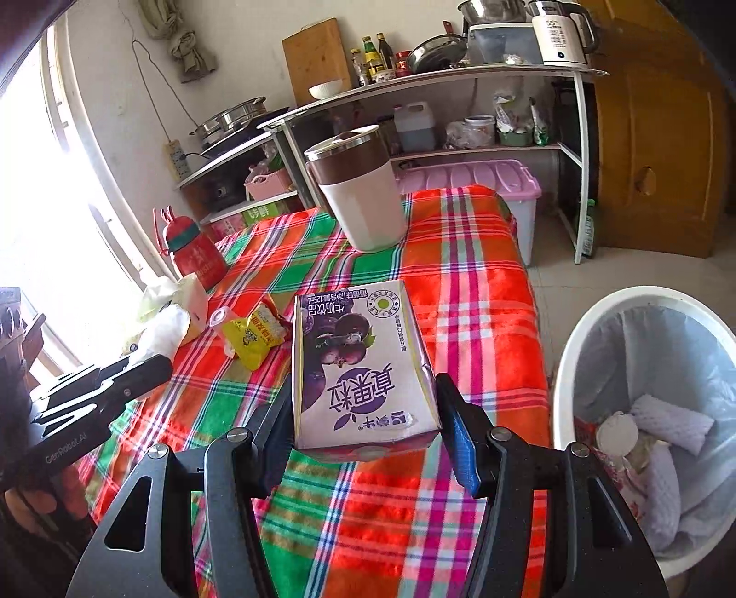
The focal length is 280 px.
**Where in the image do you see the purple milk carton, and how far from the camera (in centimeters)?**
(359, 364), 10 centimeters

